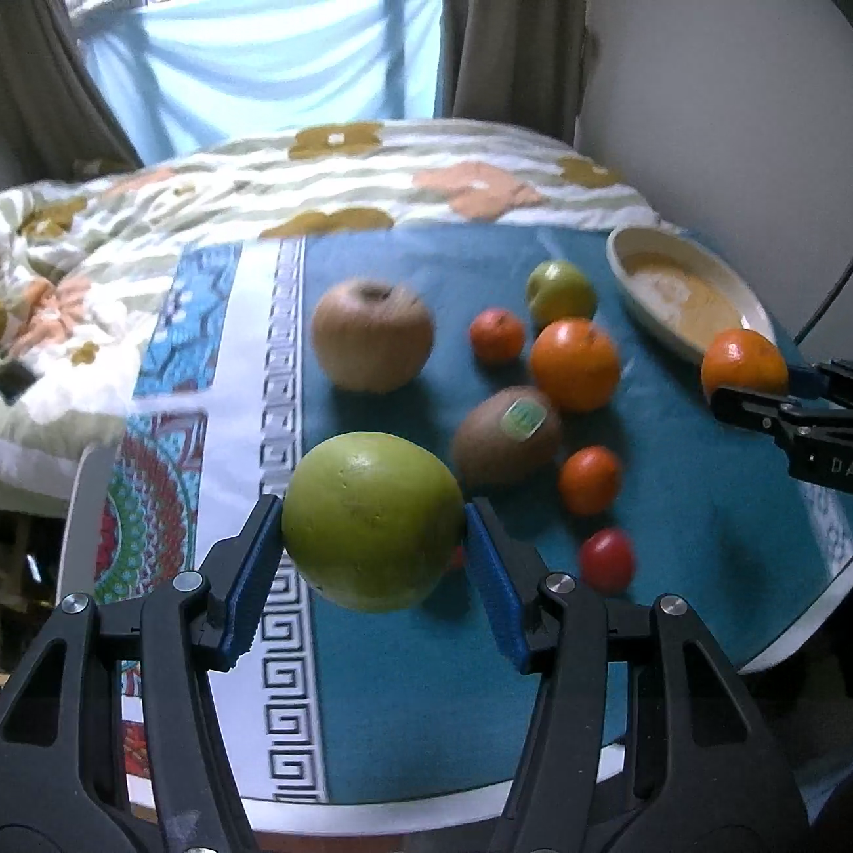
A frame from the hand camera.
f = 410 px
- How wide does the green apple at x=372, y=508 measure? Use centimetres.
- 4.9 cm
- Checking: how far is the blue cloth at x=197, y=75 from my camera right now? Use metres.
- 0.986 m
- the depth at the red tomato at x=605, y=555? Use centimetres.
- 16.5 cm
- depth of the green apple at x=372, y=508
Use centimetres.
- 9.7 cm
